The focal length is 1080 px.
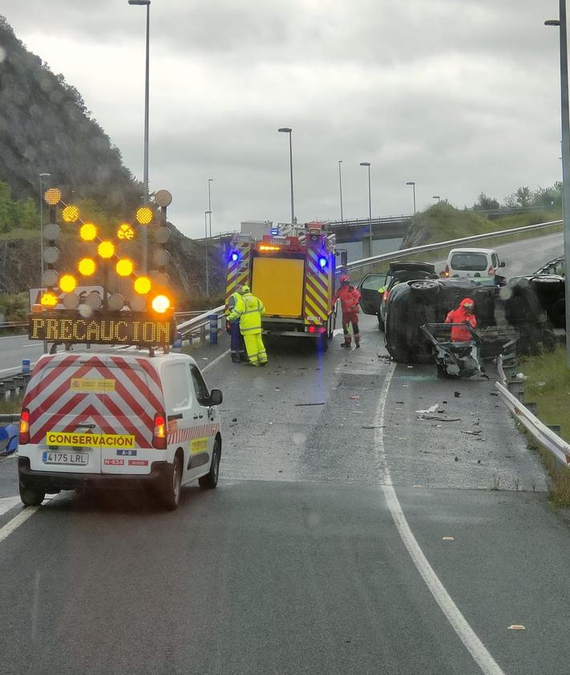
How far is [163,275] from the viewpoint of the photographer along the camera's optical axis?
11.5 metres

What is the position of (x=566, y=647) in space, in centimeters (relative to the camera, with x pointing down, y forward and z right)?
(194, 675, 176)

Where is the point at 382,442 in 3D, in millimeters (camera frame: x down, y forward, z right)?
(1692, 17375, 1563)

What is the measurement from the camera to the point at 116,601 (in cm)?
755

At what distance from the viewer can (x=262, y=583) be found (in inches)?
323

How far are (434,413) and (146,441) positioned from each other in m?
10.3

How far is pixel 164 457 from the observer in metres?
10.9

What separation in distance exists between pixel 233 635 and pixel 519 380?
1654 centimetres

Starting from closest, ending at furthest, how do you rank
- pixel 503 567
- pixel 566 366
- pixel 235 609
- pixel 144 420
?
pixel 235 609, pixel 503 567, pixel 144 420, pixel 566 366

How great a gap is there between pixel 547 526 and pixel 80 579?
16.7 ft

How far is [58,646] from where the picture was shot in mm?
6453

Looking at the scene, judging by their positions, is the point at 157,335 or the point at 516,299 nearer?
the point at 157,335

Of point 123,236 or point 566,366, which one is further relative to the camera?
point 566,366

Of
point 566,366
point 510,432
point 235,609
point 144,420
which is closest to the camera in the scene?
point 235,609

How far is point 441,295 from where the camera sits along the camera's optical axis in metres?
26.7

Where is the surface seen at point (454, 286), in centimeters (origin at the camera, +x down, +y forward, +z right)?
(-126, 2694, 423)

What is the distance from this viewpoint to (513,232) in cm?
7431

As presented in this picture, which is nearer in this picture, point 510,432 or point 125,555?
point 125,555

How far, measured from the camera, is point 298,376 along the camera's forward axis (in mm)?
24859

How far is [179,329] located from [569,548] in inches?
793

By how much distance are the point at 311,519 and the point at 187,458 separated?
5.63 ft

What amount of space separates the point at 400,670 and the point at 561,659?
3.47ft

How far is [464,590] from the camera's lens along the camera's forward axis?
8.21 meters
